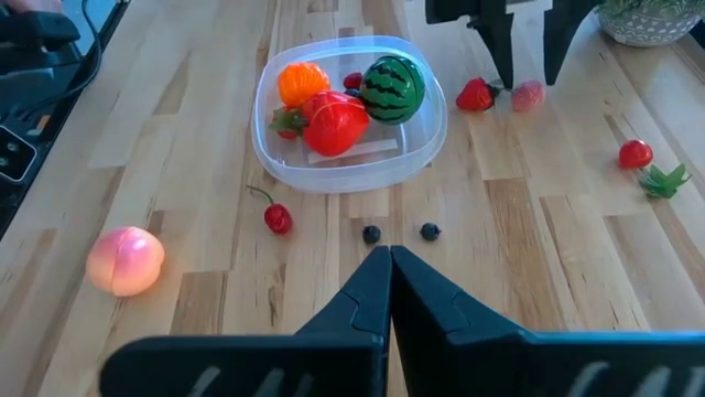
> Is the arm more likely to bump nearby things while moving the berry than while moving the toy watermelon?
No
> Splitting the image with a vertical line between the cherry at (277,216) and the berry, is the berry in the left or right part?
Right
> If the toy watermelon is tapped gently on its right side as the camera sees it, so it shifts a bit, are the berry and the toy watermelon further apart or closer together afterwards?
Further apart
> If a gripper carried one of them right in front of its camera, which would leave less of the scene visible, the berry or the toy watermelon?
The toy watermelon
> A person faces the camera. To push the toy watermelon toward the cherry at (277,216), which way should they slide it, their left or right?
Right
